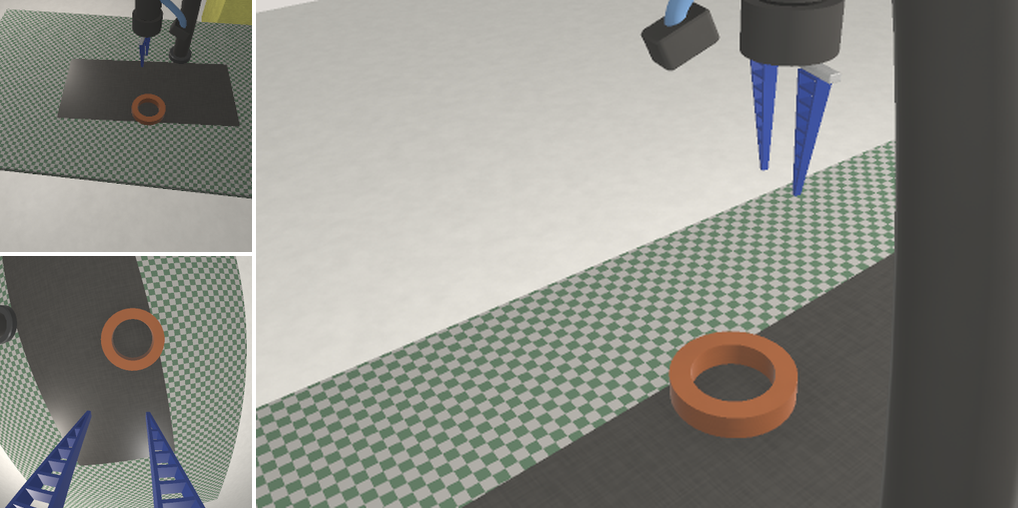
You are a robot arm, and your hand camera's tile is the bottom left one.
The spot at pixel (73, 492) has a depth from the camera of 525 mm.
The spot at pixel (85, 365) appears at a camera distance of 340 mm.
Between the spot at pixel (33, 309) and the spot at pixel (166, 436), the nearer to the camera turns out to be the spot at pixel (33, 309).
The spot at pixel (187, 474) is at a depth of 467 mm.
In camera coordinates, the spot at pixel (136, 259) has a depth of 259 mm.
